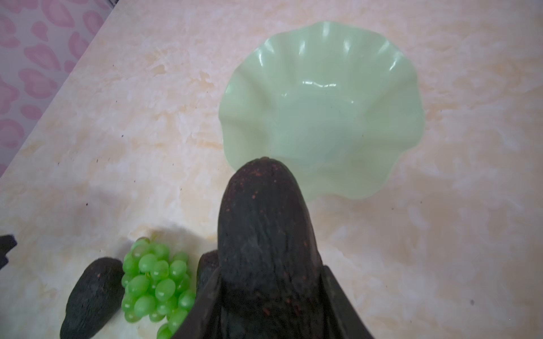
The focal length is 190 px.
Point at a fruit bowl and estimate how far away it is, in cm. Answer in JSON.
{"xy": [321, 107], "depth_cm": 27.7}
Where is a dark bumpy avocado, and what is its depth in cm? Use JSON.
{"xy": [270, 264], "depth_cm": 6.6}
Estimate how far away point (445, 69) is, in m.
0.26
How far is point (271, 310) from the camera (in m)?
0.06
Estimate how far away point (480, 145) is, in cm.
22.3
